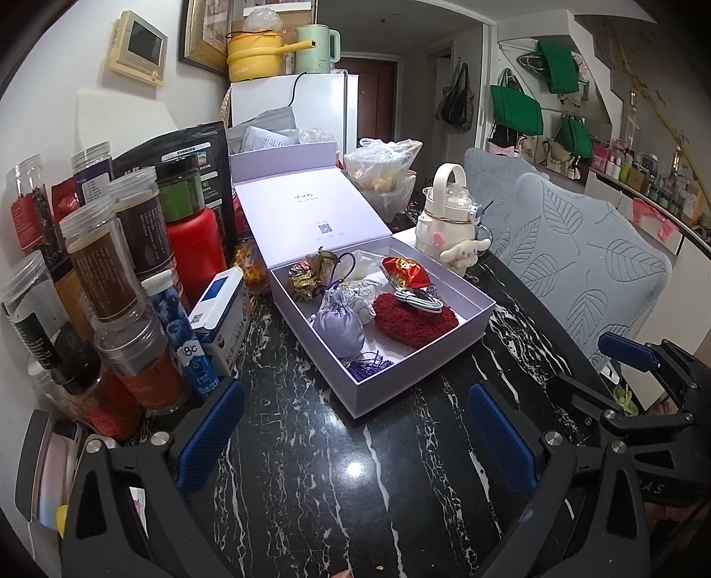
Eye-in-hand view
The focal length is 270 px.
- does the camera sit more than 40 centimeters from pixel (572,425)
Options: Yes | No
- No
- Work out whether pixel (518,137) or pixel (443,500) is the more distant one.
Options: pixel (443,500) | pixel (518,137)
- pixel (518,137)
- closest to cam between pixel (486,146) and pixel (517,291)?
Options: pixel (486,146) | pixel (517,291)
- pixel (517,291)
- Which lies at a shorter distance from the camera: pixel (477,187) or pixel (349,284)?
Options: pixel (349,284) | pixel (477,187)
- pixel (349,284)
